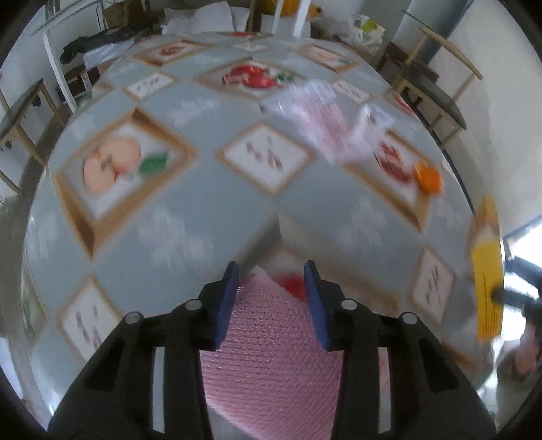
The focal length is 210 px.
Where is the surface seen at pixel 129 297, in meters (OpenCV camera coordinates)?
(-0.098, 0.056, 0.110)

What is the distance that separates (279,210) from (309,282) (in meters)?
0.066

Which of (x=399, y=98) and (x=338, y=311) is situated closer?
(x=338, y=311)

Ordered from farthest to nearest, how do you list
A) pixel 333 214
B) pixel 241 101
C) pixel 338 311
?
1. pixel 241 101
2. pixel 333 214
3. pixel 338 311

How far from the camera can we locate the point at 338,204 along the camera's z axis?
0.169 metres

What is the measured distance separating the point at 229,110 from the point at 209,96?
0.039 meters

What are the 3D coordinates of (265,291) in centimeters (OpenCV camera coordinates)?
(-0.4, 4.9, 12.9)

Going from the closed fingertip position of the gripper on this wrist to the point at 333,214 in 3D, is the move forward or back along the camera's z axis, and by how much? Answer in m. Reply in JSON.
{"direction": "forward", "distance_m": 0.033}

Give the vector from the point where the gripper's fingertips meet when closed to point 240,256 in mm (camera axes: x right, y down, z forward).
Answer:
(-22, -7, 7)

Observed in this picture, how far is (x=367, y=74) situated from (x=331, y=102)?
0.252 metres

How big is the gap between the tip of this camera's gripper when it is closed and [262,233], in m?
0.029

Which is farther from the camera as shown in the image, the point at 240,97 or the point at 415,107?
the point at 415,107

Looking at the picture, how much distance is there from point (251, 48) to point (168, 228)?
1.174 ft

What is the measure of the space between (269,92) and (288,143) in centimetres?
9.2

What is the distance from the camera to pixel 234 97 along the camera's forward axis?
211 mm

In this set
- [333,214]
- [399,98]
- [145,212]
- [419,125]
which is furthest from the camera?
[399,98]

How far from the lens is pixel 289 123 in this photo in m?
0.203

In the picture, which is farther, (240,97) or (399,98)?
(399,98)

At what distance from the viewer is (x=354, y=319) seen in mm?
64

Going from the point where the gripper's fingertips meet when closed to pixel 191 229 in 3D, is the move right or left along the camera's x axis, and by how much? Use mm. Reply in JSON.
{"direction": "left", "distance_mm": 57}

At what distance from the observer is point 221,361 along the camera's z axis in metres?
0.102

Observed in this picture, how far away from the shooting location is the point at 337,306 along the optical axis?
73mm

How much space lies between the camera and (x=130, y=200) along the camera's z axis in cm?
13.9

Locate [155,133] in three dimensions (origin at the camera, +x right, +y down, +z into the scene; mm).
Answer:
(-115, -81, 171)

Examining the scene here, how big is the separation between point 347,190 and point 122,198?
0.635ft

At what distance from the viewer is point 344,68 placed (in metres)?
0.311

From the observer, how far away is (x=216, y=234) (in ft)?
0.464
